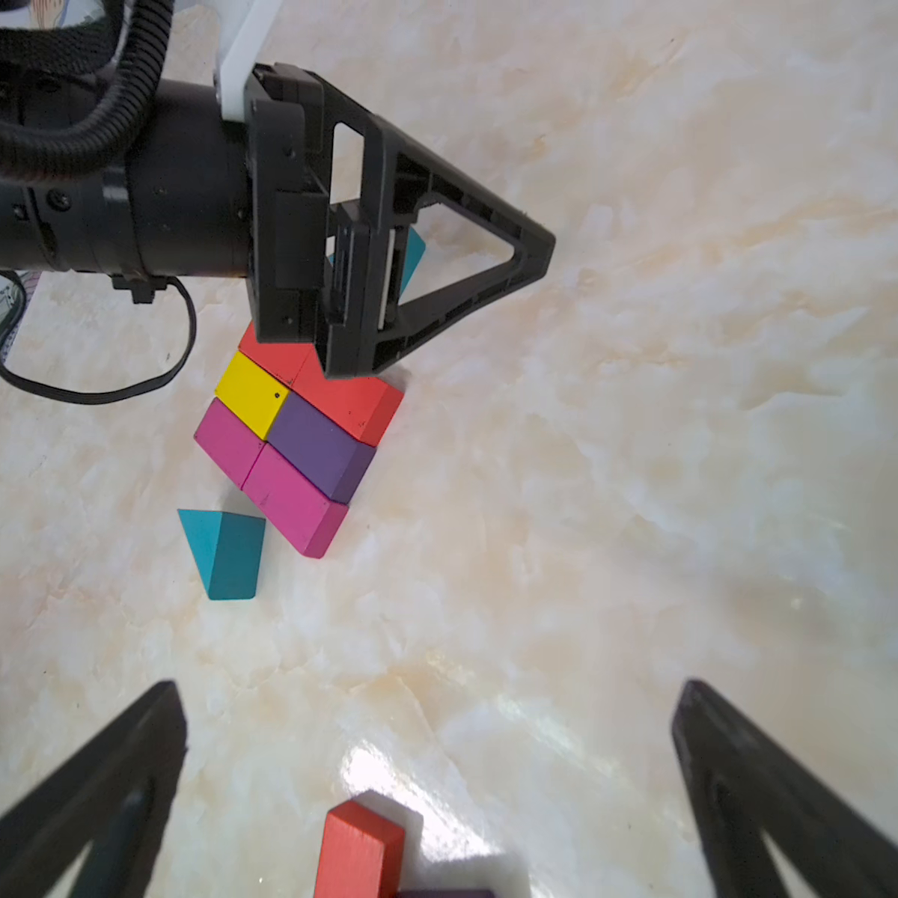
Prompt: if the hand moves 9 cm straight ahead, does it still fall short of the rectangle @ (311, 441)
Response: Yep.

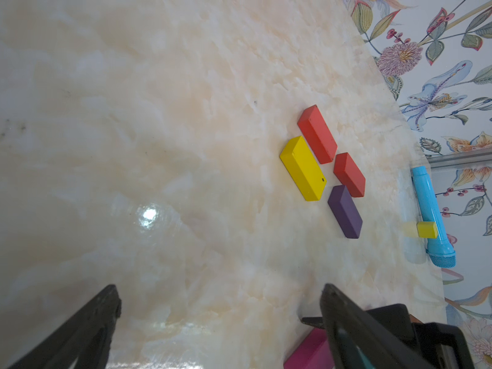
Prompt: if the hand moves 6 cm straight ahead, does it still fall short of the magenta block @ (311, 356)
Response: Nope.

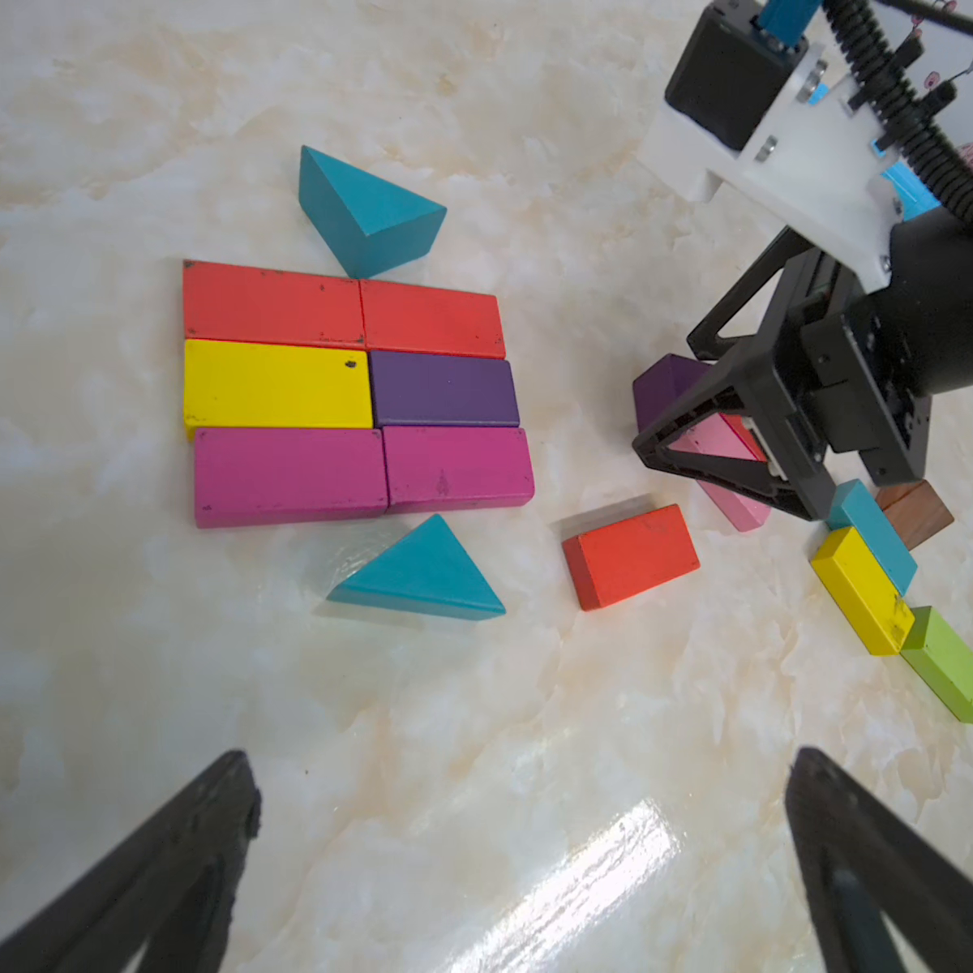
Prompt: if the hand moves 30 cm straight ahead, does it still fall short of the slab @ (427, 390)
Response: Nope.

